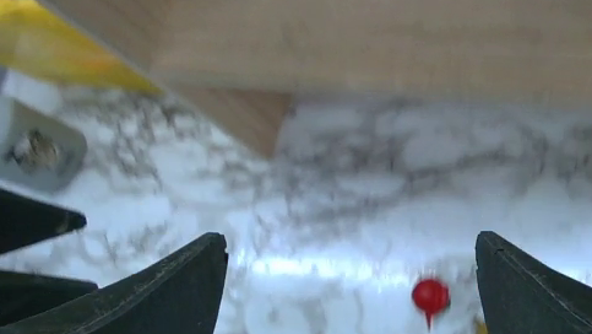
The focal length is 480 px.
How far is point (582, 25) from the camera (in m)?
0.281
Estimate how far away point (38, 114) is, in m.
0.611
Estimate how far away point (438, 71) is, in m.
0.301
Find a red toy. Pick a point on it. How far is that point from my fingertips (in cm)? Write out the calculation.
Where the fingertips would meet: pixel (348, 242), depth ≈ 14.9 cm
Red toy: pixel (432, 292), depth ≈ 42.4 cm
Forward = object depth − fingertip depth = 42.4 − 14.9 = 27.5 cm
Right of the fingertips ≈ 6.2 cm
Down from the fingertips ≈ 8.1 cm
Straight-line distance = √(forward² + right² + down²) = √(27.5² + 6.2² + 8.1²) = 29.3 cm
